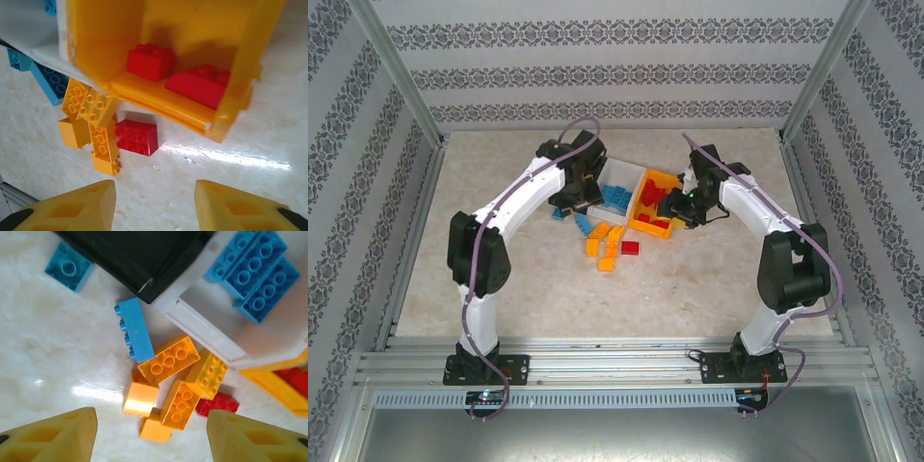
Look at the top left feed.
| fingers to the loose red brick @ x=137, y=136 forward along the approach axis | 11.1 cm |
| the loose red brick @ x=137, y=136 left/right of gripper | left |
